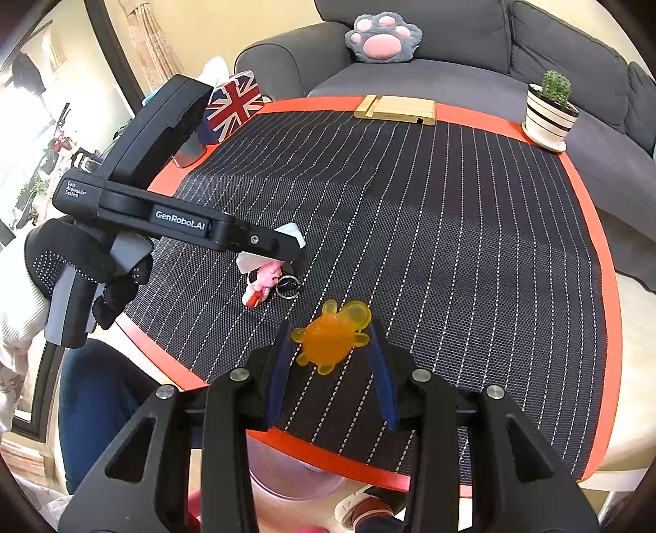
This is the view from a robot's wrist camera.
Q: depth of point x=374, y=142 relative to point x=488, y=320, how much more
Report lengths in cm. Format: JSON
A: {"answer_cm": 14.5}
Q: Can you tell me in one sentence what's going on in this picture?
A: A gloved hand uses a handheld gripper to hold a white item with a pink keychain charm over a black striped table with an orange rim, while a second gripper's jaws reach in from the bottom near a small see-through toy, with a grey sofa behind.
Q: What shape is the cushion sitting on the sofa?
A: It is shaped like an animal's paw.
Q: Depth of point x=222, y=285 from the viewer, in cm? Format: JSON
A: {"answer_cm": 22.5}
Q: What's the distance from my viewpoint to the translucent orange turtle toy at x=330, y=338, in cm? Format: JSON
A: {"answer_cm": 11.7}
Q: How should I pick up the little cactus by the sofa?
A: By its pot, avoiding the spines.
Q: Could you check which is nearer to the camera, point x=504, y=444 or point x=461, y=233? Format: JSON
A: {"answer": "point x=504, y=444"}
